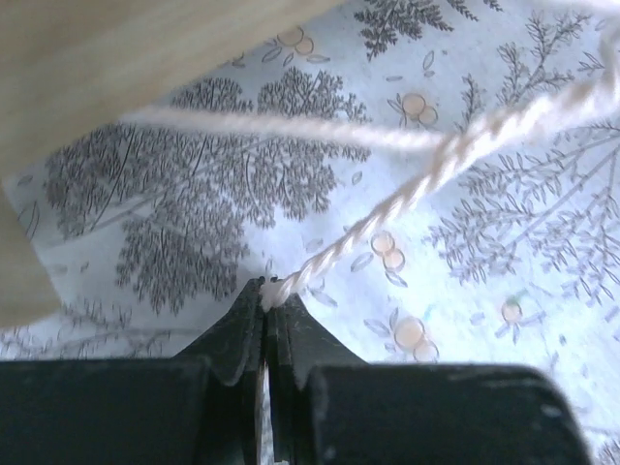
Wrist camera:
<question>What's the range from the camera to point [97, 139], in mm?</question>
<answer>Along the camera's viewing axis, point [97, 139] is 160 millimeters out.</answer>
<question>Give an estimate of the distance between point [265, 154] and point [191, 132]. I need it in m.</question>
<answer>The distance of point [265, 154] from point [191, 132] is about 0.031 meters.</answer>
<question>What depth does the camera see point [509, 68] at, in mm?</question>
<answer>Point [509, 68] is at a depth of 188 millimeters.</answer>
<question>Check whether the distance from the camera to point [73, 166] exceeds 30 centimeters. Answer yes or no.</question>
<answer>no</answer>
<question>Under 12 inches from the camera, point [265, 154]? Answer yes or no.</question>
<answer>yes</answer>
